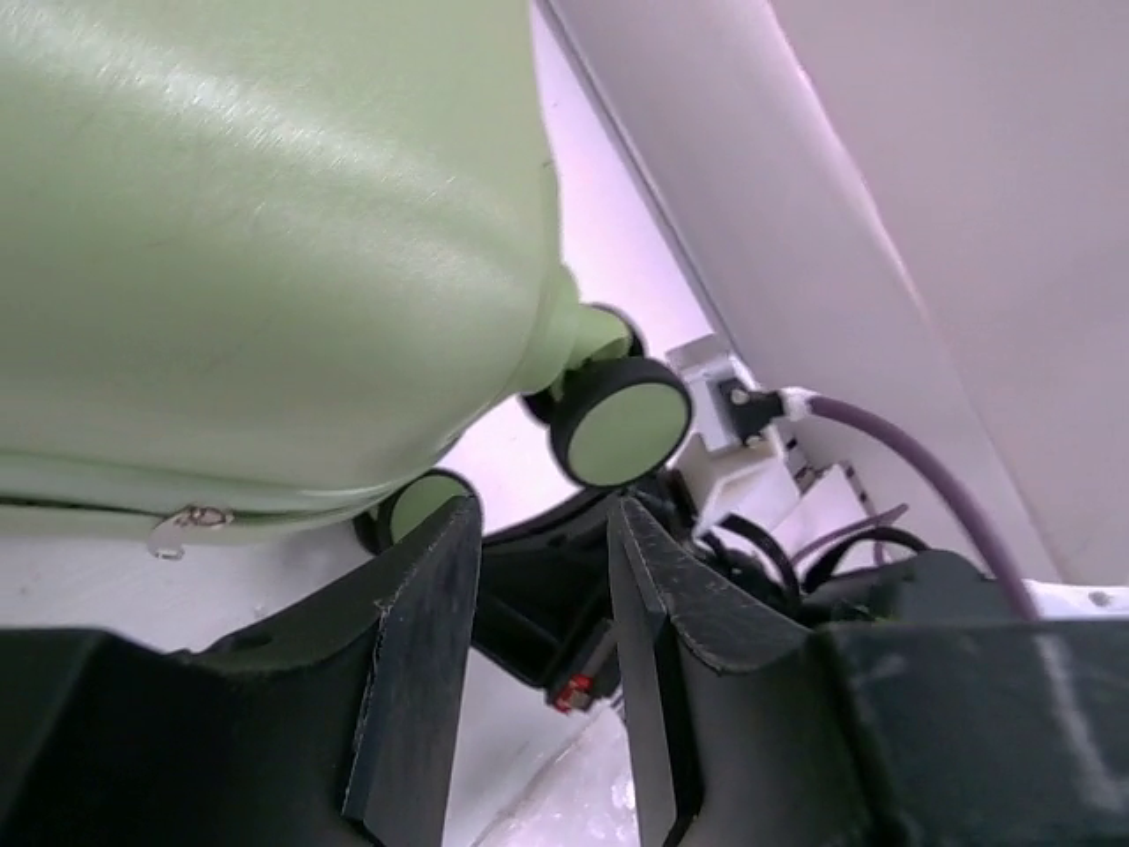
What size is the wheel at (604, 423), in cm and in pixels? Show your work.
Real size ≈ 5.3 cm
Edge pixels: (551, 423), (688, 423)
Size in the image = 688 - 551 = 137 px
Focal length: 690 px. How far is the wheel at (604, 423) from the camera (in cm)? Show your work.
Depth = focal length * real size / size in the image = 690 * 5.3 / 137 = 26.7 cm
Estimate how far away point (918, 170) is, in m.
0.611
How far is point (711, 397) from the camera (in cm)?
26.8
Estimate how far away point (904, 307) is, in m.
0.653
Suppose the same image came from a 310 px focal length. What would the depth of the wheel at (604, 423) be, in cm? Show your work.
Depth = focal length * real size / size in the image = 310 * 5.3 / 137 = 12.0 cm
